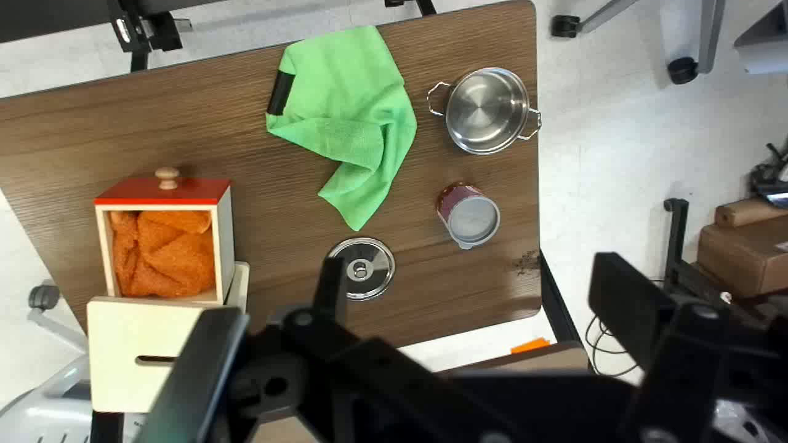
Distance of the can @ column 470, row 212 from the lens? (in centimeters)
around 55.4 centimeters

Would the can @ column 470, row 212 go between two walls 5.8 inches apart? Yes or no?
yes

